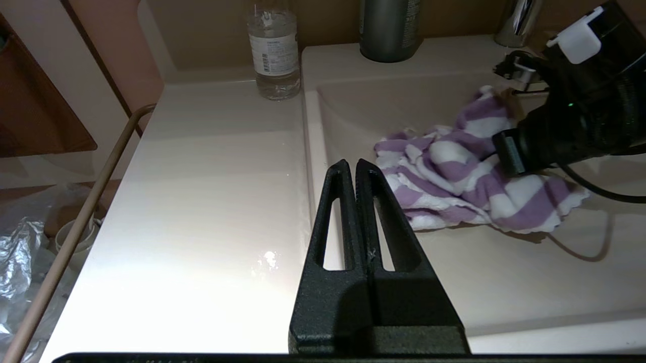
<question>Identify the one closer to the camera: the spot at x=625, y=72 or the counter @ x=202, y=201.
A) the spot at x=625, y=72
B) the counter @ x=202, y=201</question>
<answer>A</answer>
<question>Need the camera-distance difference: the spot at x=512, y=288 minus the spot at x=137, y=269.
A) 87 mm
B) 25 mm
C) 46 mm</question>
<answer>C</answer>
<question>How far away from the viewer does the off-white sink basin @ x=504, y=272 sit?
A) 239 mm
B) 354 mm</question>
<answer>B</answer>
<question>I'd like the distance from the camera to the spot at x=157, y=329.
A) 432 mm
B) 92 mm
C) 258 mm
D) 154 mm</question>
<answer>C</answer>
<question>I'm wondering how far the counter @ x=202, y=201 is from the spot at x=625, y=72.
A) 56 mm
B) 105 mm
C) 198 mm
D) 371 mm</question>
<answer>D</answer>
